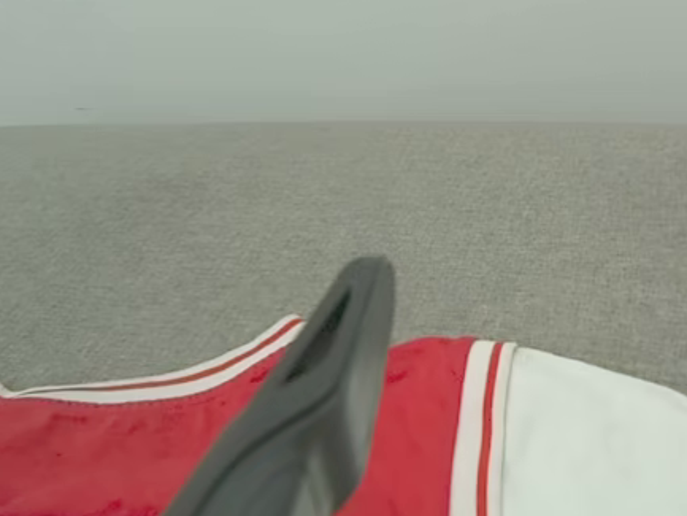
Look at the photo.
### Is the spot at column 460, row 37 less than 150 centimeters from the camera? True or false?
True.

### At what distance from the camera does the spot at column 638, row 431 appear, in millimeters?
257

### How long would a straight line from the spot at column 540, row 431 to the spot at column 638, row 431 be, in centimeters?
3.5

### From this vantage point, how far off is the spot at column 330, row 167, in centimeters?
47.9

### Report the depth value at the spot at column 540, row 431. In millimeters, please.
269

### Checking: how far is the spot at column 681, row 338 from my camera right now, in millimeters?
290

